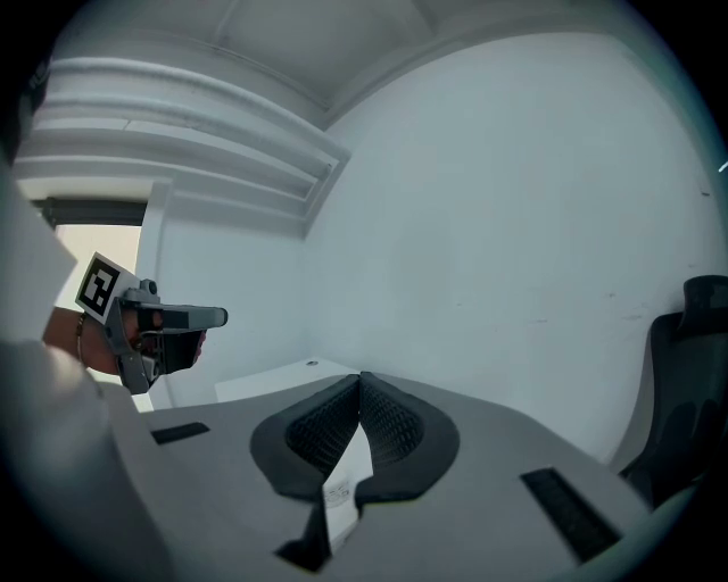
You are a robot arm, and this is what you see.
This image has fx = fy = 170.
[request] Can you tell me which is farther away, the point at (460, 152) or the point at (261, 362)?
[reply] The point at (261, 362).
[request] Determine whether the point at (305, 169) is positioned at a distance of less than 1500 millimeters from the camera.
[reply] Yes.
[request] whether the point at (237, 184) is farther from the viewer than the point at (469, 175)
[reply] Yes.
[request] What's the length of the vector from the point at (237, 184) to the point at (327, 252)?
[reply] 783 millimeters.
